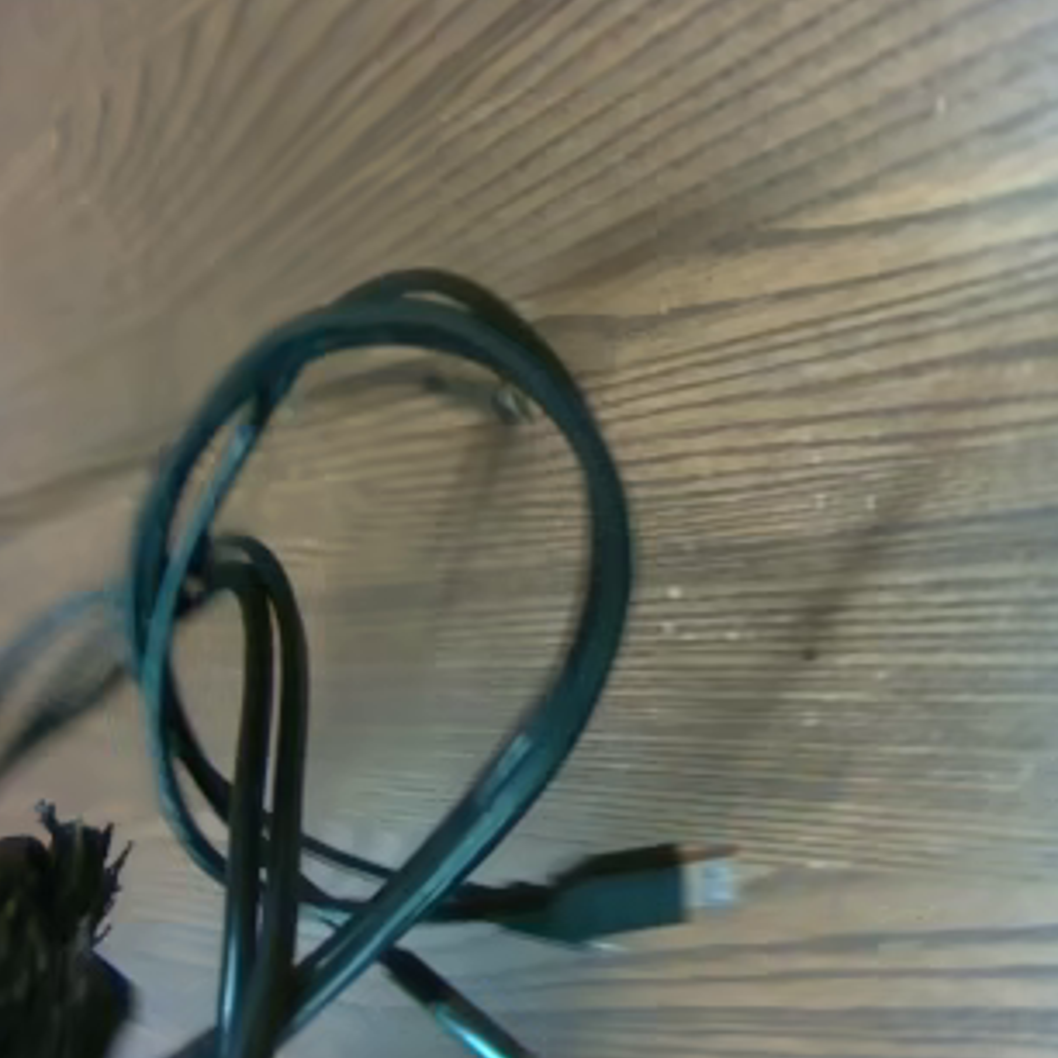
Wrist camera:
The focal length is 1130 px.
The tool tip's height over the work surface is 0.167 metres.
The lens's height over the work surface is 0.232 metres.
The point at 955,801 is 0.000 metres above the work surface.
